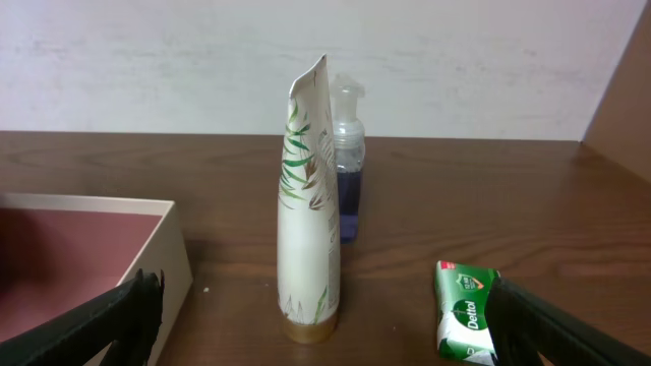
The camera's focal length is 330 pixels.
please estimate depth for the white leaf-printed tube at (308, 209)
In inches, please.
7.9
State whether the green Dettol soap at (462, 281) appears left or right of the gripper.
right
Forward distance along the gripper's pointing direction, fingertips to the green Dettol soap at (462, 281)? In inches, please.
6.2
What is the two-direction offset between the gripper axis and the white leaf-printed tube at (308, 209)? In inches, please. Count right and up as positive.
(-0.4, -1.1)
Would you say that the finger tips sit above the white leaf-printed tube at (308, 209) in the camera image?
no
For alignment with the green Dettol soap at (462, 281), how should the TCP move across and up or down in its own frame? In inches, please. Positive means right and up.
(4.8, -5.1)
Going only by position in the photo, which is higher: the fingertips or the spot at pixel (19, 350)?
the fingertips
